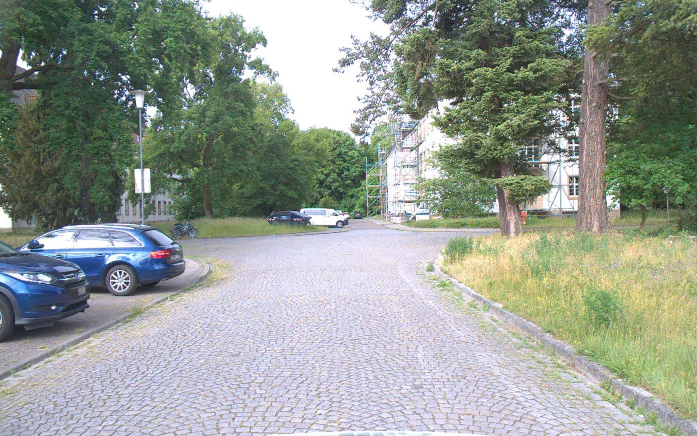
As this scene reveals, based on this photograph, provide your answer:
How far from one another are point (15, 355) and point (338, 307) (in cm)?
455

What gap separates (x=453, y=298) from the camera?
10.8 m

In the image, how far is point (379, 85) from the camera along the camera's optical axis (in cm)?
2395

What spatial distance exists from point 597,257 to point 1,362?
1035 centimetres

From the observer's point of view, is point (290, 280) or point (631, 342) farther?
point (290, 280)

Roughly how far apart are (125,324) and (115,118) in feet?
65.5

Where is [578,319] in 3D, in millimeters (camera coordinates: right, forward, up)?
(2836, 7426, -1274)

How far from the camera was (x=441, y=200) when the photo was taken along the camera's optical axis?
4958cm

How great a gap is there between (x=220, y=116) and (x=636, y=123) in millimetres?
44933

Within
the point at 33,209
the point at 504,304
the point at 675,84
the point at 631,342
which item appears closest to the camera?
the point at 631,342

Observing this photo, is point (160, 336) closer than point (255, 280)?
Yes

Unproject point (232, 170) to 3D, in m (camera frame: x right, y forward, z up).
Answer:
(-12.76, 61.47, 4.41)

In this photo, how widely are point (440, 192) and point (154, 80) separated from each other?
1024 inches

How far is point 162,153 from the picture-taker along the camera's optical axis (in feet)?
195

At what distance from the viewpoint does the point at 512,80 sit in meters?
19.1

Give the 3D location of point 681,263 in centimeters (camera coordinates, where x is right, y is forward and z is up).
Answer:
(554, 993, -78)

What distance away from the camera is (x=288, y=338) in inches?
291

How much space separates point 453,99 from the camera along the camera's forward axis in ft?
66.3

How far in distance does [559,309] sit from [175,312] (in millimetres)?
6200

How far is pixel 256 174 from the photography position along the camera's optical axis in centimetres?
6497

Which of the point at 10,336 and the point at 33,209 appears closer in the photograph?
the point at 10,336

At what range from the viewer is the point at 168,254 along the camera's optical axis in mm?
12754

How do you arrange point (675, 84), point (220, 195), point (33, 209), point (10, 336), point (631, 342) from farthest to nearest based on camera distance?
point (220, 195) → point (33, 209) → point (675, 84) → point (10, 336) → point (631, 342)
